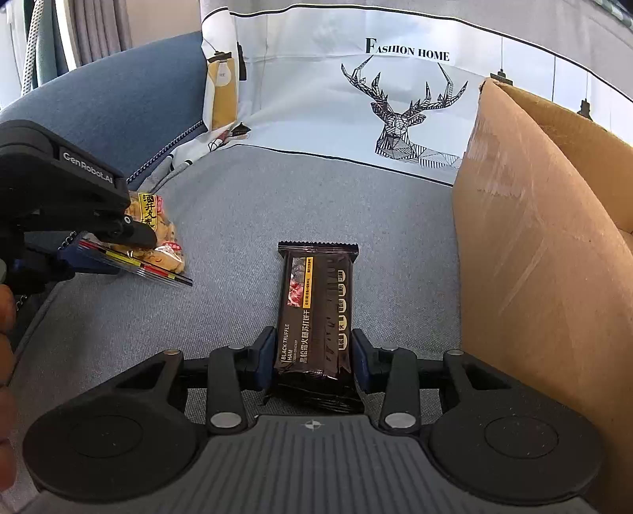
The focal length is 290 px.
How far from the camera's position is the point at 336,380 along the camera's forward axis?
116mm

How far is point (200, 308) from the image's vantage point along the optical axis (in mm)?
194

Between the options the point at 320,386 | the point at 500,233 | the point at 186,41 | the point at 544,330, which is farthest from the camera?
the point at 186,41

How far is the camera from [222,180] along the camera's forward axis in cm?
30.1

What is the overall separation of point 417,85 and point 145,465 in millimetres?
465

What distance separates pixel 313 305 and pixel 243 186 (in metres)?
0.193

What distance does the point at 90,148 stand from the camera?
7.72 inches

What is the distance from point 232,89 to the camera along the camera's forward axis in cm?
36.3

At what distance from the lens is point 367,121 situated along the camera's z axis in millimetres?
383

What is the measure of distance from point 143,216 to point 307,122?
288 mm

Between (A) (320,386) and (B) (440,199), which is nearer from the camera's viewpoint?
(A) (320,386)

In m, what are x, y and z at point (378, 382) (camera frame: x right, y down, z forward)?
(0.021, 0.039, 0.091)

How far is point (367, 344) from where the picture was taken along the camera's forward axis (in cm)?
11.1

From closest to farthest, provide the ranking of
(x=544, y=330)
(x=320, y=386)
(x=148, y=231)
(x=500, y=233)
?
1. (x=544, y=330)
2. (x=320, y=386)
3. (x=500, y=233)
4. (x=148, y=231)

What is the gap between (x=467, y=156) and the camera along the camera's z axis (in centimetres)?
23.6

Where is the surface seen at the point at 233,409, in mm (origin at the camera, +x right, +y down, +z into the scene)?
(-19, 34, 62)

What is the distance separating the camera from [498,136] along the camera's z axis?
0.506 ft

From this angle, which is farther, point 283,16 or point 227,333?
point 283,16

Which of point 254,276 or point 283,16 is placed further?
point 283,16

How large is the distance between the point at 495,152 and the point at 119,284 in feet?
0.982

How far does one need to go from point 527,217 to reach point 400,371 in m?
0.096

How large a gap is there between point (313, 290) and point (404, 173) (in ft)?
0.731

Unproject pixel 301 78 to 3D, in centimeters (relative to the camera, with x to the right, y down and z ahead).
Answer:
(-1.8, -28.4, 38.7)
